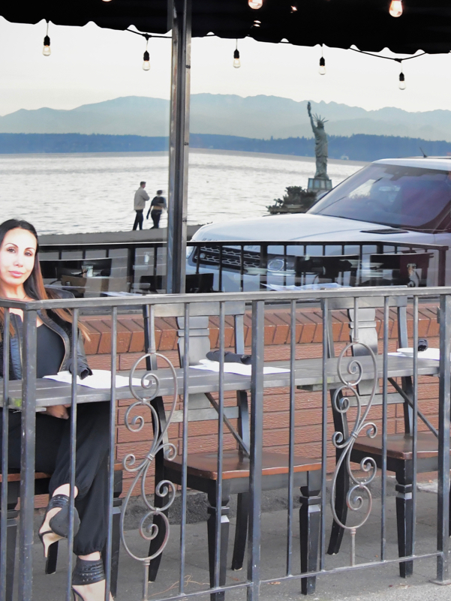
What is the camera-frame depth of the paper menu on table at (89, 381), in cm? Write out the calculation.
Edges: (43, 377), (137, 378)
True span across the line of sight ~ 37.1 cm
Apparent span = sqrt((137 - 43)**2 + (378 - 377)**2) = 94 px
Focal length ~ 1080 px
Distance from the camera = focal length * true span / apparent span = 1080 * 37.1 / 94 = 426.3 cm
